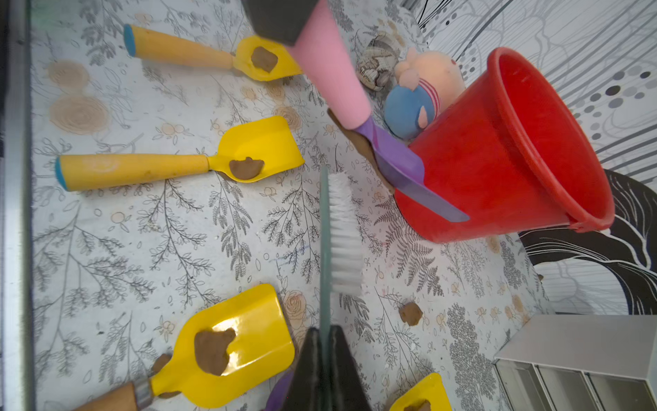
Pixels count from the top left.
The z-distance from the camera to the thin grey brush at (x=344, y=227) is 4.8 inches.
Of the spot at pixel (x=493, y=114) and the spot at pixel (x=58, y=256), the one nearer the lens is the spot at pixel (x=58, y=256).
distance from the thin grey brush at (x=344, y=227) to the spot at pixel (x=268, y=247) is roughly 5.9 inches
